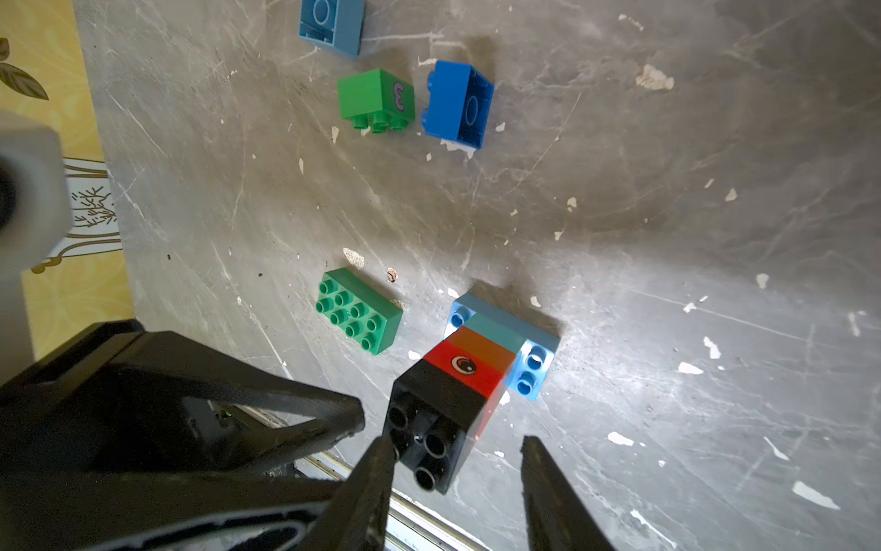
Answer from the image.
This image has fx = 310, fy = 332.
What lateral offset separates the green square brick at pixel (356, 308) from the gripper's fingertips (metres)? A rough figure will do. 0.07 to the left
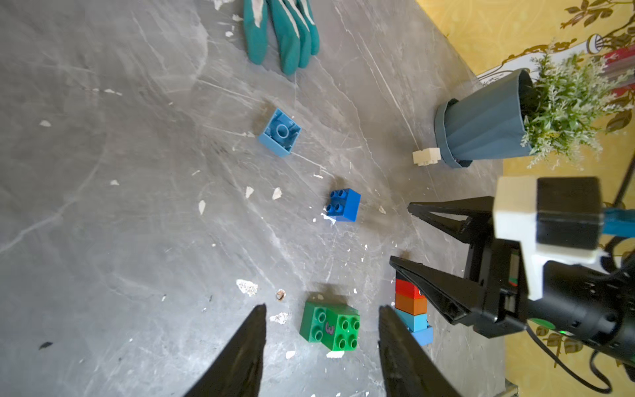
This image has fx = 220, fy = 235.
What lateral offset separates the dark blue square lego brick at pixel (342, 208) from the gripper's fingertips (metres)? A rough figure will do. 0.03 to the right
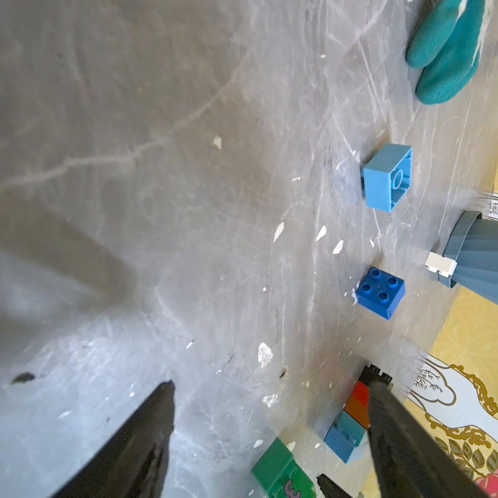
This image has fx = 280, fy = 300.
What lateral offset separates the dark blue square lego brick at pixel (382, 289) from the gripper's fingertips (metres)? A rough figure will do. 0.10 to the right
